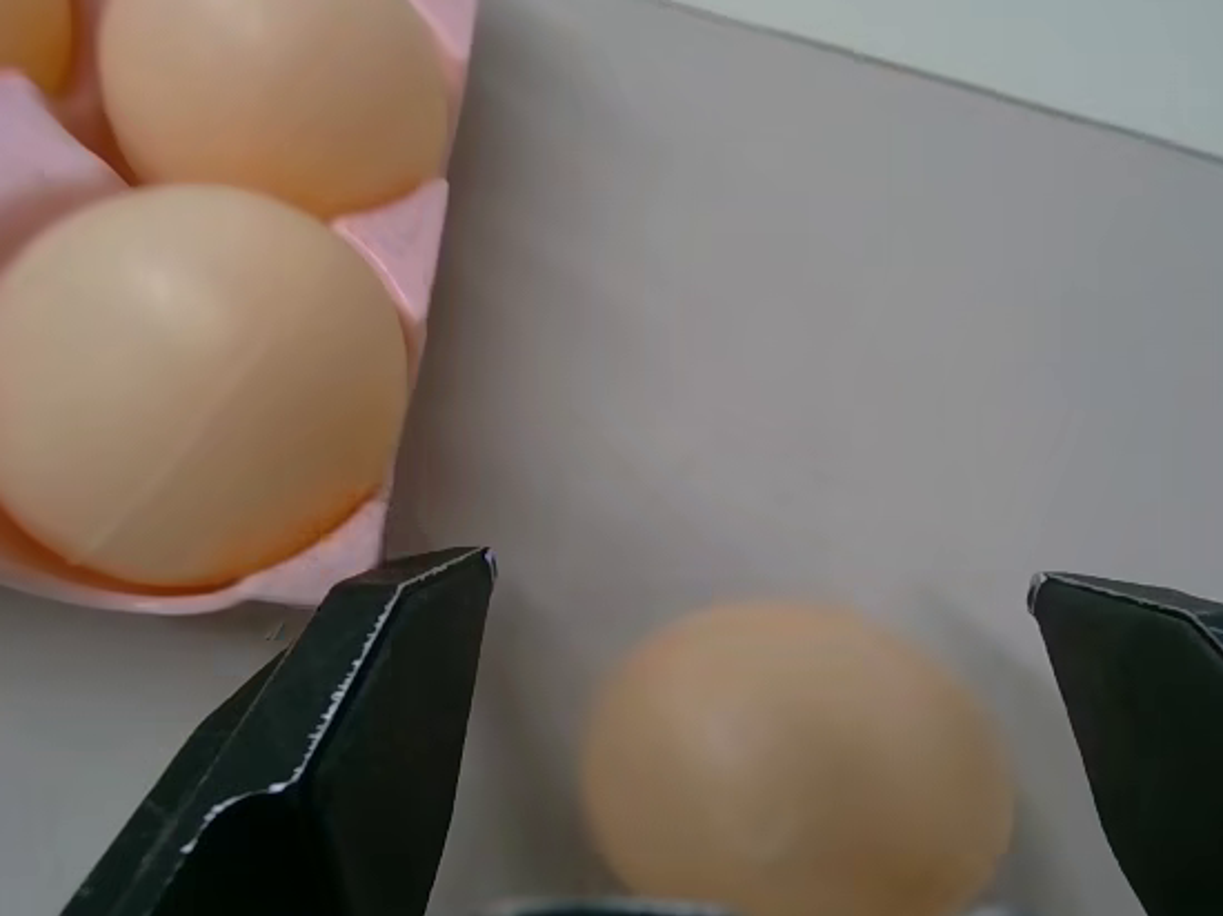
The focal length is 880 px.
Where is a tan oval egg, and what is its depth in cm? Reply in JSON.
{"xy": [205, 350], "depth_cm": 8.4}
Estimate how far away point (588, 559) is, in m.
0.121
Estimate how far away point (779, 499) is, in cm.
13.4
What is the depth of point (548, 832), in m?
0.103
